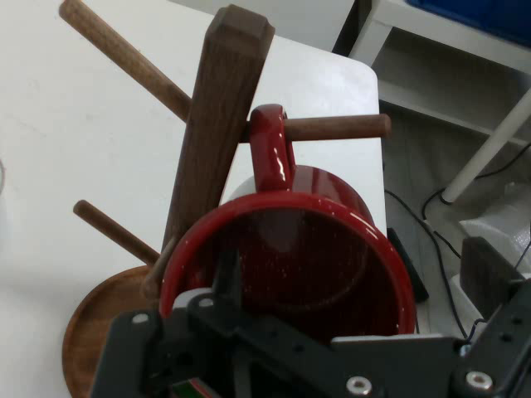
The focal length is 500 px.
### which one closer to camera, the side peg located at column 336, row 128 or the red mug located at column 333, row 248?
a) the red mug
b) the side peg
b

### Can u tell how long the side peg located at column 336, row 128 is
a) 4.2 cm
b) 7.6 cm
a

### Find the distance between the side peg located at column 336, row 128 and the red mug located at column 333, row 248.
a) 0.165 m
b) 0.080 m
b

